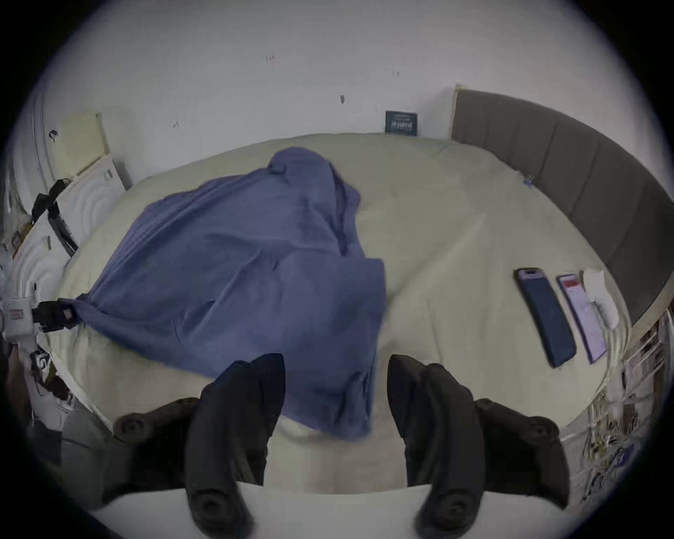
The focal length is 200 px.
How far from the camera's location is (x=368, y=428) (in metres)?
0.125

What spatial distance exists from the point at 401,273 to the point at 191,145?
4.406 feet

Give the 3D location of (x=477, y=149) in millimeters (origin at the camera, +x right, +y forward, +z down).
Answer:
(556, 568, -480)

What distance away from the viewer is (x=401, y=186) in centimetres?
36.1

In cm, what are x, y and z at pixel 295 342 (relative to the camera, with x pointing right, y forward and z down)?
(-4.2, 19.2, 7.3)

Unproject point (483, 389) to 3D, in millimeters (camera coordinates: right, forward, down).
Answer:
(137, 131, 112)

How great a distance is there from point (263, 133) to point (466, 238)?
1.076m

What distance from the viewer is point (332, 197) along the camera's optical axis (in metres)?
0.304

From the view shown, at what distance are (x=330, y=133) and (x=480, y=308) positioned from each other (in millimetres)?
1041

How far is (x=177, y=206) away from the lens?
348 mm

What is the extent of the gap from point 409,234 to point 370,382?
197mm

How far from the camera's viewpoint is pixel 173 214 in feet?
1.073

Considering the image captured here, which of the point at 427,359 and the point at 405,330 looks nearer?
the point at 427,359

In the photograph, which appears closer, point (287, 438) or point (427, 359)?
point (287, 438)

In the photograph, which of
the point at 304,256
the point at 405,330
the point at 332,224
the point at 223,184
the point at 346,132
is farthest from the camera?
the point at 346,132

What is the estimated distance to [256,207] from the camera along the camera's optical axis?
0.324 meters

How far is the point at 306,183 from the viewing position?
34.8 centimetres

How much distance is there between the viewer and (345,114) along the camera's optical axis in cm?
81.9

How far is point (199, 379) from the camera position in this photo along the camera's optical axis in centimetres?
15.9

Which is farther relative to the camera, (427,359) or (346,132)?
(346,132)

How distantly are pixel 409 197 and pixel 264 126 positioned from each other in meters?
0.945

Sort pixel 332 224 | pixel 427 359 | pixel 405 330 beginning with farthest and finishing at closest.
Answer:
pixel 332 224
pixel 405 330
pixel 427 359

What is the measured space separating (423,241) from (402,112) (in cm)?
97.9
